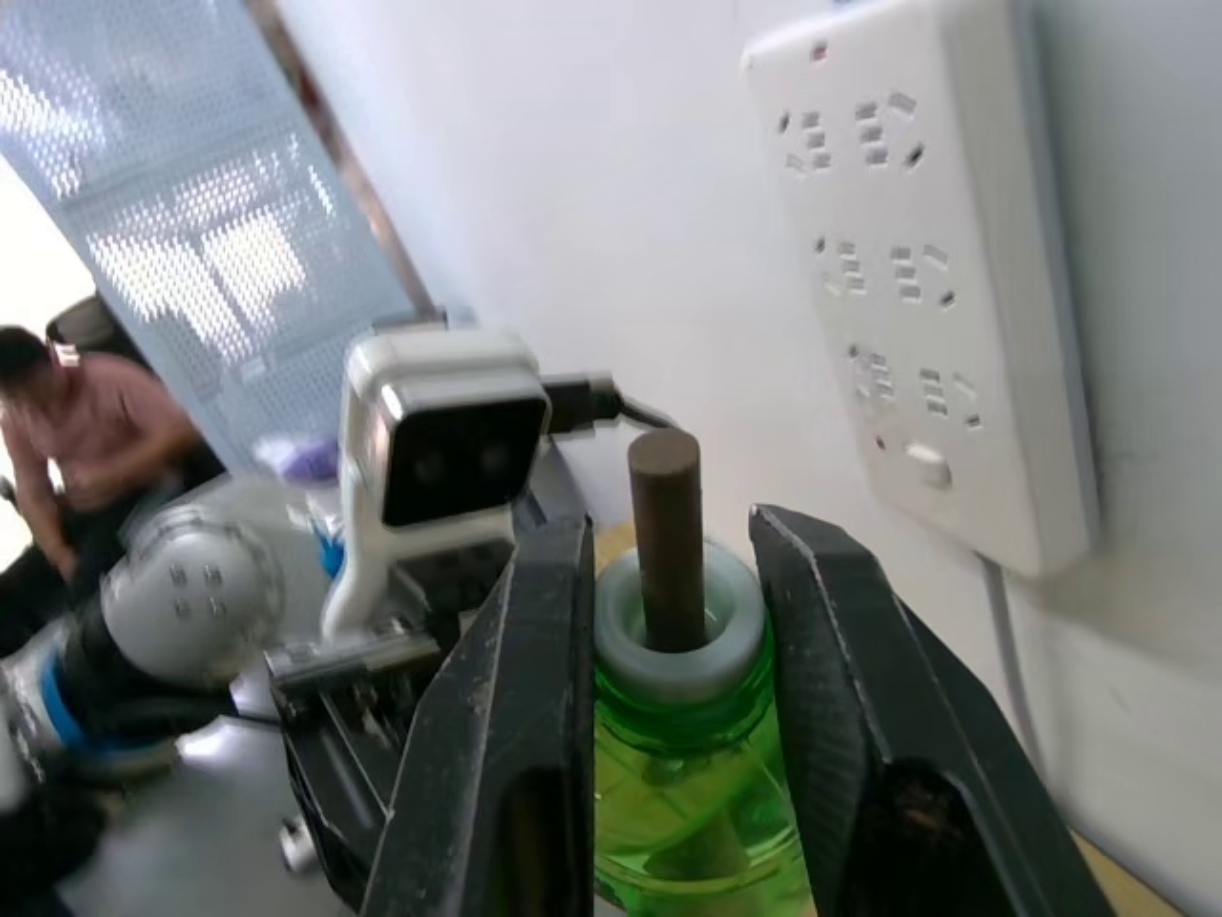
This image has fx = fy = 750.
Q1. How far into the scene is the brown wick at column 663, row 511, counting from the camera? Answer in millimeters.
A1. About 78 mm

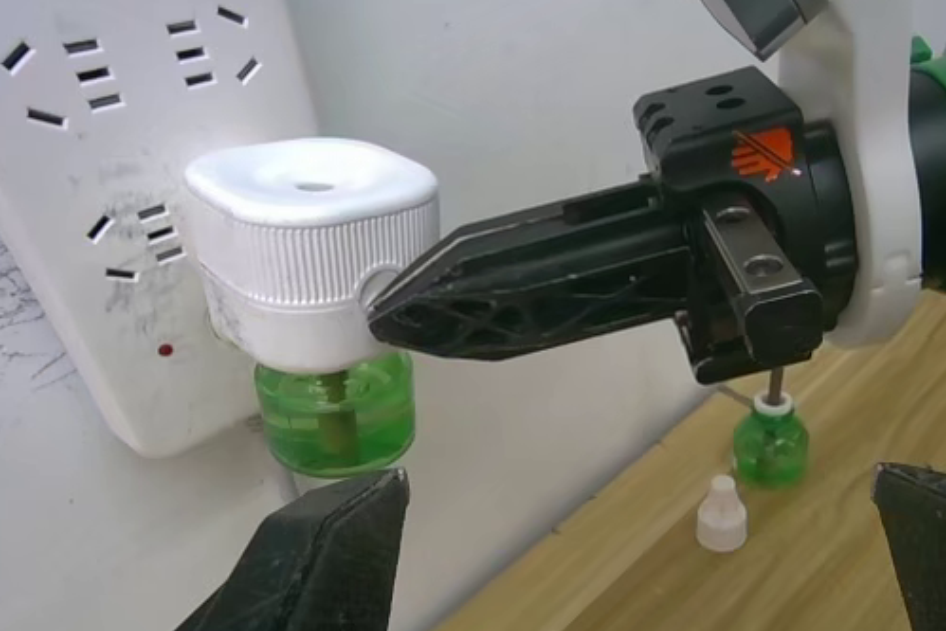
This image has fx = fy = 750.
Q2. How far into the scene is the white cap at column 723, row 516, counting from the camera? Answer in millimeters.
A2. About 418 mm

